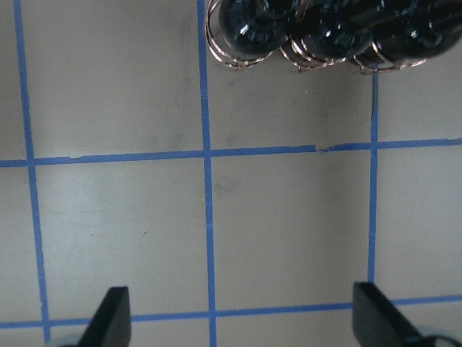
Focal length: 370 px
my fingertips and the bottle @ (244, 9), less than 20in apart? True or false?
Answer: True.
